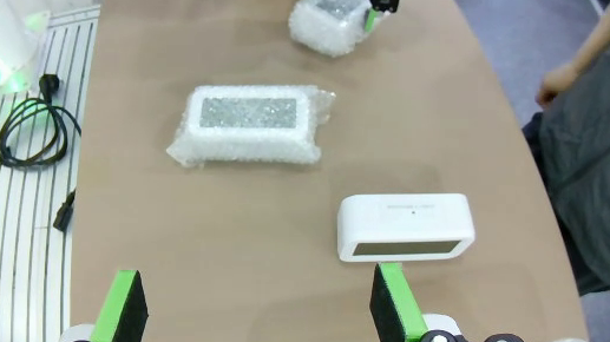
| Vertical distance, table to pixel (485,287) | 0.0 centimetres. |
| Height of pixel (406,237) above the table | 7.1 centimetres. |
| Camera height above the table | 44.9 centimetres. |
